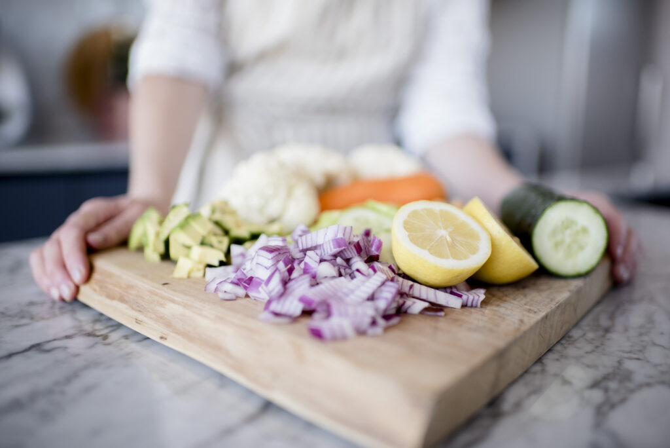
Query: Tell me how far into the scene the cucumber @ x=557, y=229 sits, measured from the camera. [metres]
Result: 0.413
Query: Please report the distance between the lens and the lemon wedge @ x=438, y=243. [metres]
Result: 0.366
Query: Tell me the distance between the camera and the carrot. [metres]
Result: 0.547
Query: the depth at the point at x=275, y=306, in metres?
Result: 0.332
